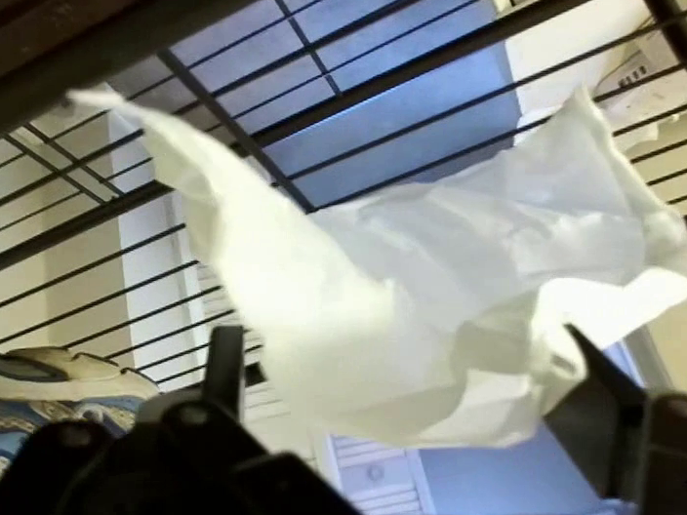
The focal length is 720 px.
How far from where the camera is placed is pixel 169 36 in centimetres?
19.6

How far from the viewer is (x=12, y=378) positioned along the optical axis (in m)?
0.302

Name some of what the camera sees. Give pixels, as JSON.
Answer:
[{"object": "towel", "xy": [416, 309]}]

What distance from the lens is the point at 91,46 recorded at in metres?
0.194

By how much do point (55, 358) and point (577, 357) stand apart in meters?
0.262

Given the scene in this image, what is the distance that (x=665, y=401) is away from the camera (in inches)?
5.19

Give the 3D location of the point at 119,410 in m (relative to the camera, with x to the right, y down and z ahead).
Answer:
(-0.115, 0.078, 0.354)

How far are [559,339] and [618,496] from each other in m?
0.036

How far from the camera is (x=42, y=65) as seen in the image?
0.645 feet

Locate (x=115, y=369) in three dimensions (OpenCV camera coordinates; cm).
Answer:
(-11.9, 5.9, 36.3)

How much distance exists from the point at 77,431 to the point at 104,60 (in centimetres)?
12.3

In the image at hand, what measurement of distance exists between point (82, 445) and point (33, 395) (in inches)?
9.06

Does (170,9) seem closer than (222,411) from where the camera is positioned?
No

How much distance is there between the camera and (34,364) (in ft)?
1.048

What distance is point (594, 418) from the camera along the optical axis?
14.4 centimetres

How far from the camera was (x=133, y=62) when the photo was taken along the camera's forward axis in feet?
0.655
